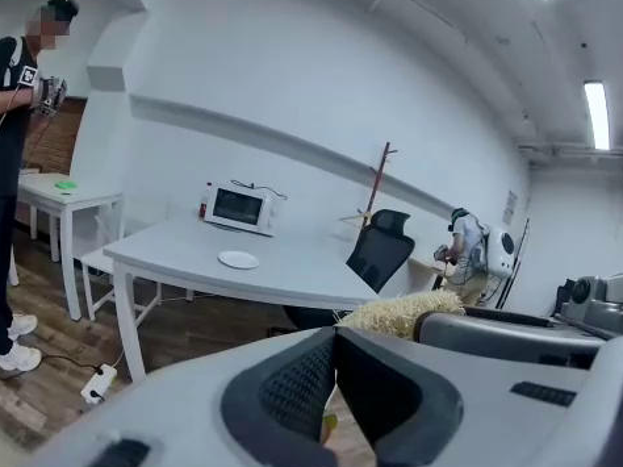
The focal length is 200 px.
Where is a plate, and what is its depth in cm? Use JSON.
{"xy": [238, 262], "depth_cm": 65.7}
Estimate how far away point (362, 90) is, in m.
1.478
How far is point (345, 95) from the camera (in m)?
1.445
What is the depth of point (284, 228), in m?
1.641
